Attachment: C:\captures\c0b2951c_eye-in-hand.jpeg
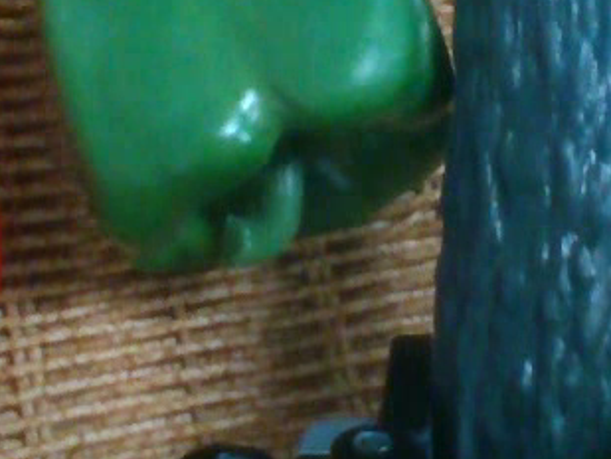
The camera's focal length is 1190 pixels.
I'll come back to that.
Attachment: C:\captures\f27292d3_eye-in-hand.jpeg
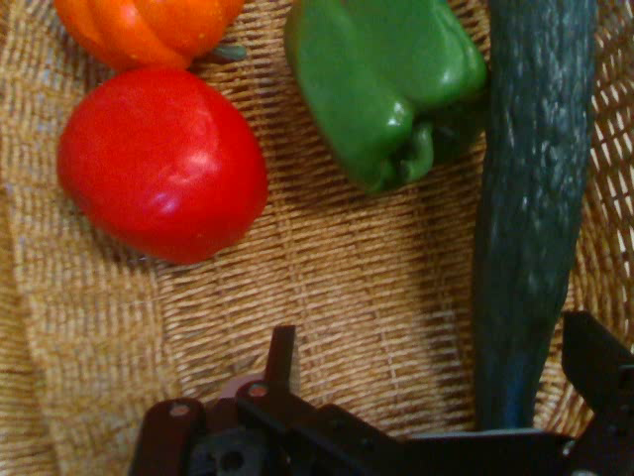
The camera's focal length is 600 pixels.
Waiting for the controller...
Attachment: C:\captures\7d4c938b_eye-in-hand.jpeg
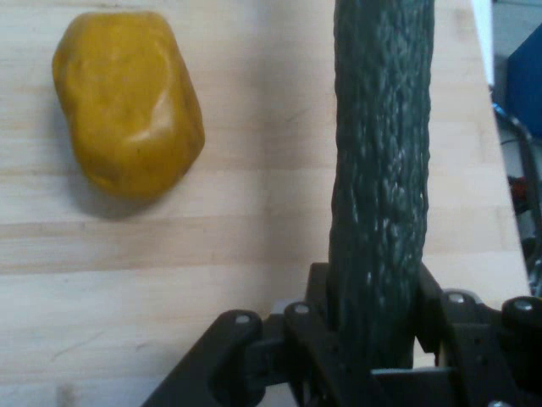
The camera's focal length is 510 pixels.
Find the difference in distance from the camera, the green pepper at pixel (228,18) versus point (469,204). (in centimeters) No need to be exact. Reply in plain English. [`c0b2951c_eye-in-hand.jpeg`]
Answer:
Just about 4 centimetres.
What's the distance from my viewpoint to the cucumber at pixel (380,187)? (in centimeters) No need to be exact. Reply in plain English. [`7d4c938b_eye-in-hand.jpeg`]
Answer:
About 15 centimetres.
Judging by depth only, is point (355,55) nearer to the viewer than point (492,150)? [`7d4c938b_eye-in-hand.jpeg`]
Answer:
yes
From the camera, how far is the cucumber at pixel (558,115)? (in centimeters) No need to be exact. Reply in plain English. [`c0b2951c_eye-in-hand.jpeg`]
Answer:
Approximately 14 centimetres.
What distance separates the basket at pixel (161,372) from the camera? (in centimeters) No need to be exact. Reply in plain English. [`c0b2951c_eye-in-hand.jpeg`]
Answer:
Estimated at 23 centimetres.
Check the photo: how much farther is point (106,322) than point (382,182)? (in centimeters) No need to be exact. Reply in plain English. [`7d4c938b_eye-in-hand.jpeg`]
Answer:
Something like 9 centimetres.
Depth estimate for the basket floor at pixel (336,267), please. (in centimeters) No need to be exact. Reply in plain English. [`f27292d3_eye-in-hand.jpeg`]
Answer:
Roughly 27 centimetres.
